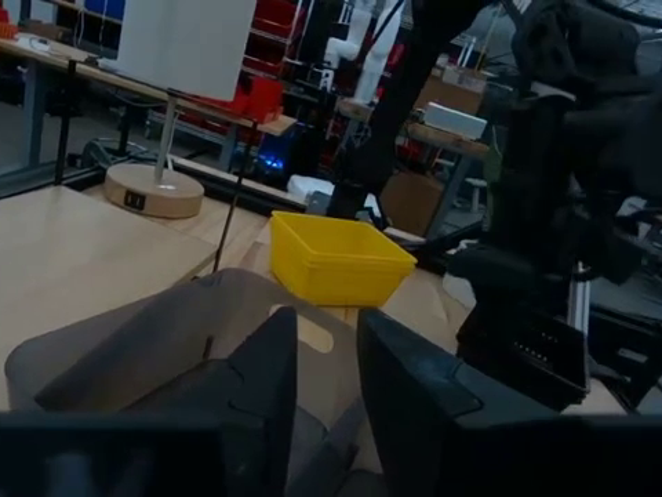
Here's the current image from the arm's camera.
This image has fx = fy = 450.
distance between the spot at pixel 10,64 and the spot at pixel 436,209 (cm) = 365.4
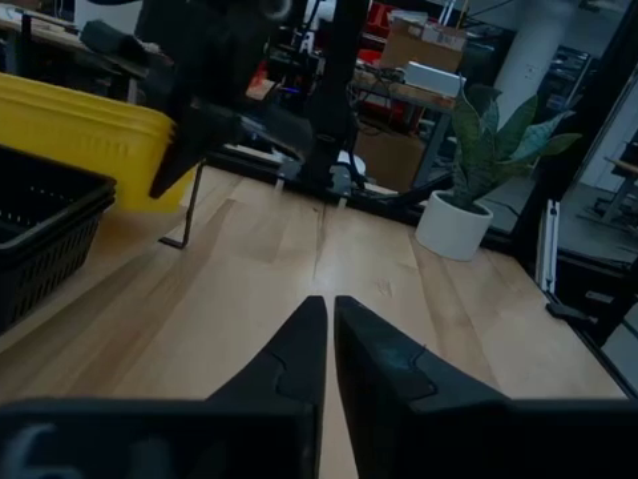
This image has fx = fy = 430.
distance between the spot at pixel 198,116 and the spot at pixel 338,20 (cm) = 37.1
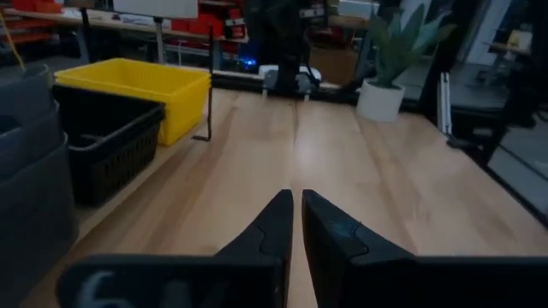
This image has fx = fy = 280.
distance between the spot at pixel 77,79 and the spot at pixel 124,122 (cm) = 8.4
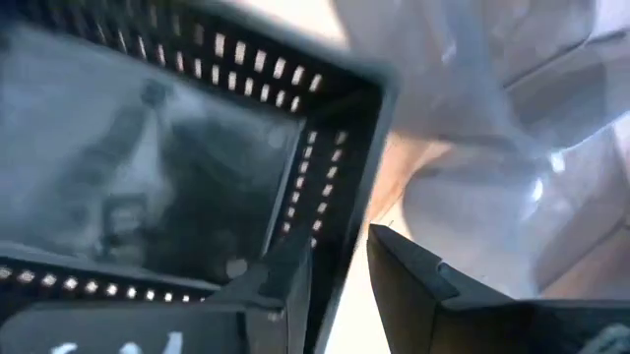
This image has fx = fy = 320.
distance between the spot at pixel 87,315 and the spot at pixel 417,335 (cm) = 6.1
